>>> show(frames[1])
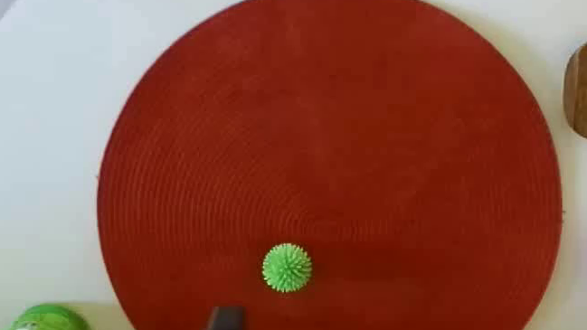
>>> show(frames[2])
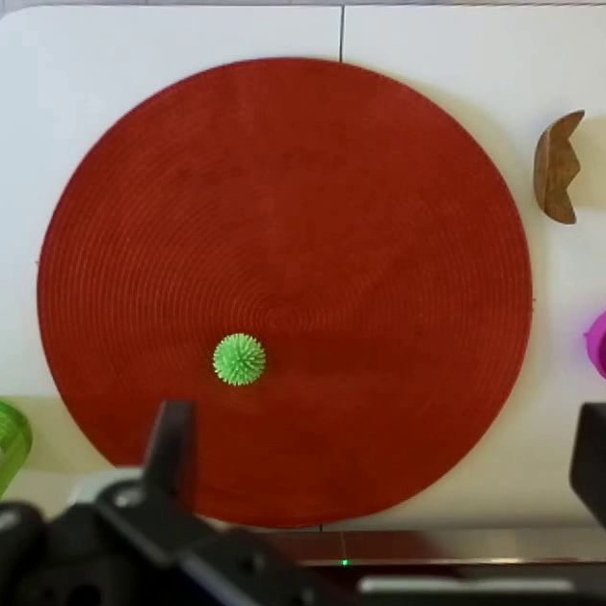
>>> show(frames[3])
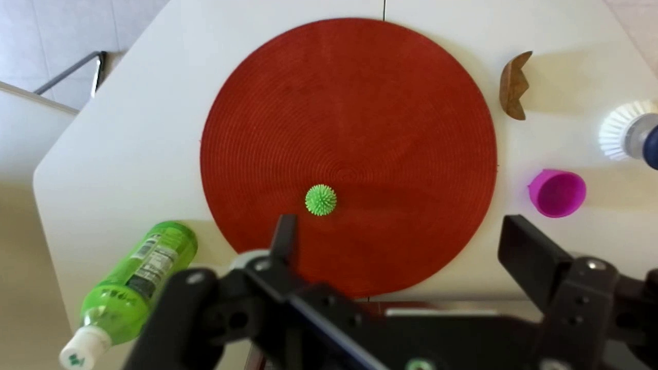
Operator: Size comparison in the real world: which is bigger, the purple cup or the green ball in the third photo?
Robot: The purple cup.
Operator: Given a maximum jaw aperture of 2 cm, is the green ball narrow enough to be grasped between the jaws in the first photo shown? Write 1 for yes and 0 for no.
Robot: 0
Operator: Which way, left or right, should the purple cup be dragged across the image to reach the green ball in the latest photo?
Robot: Left.
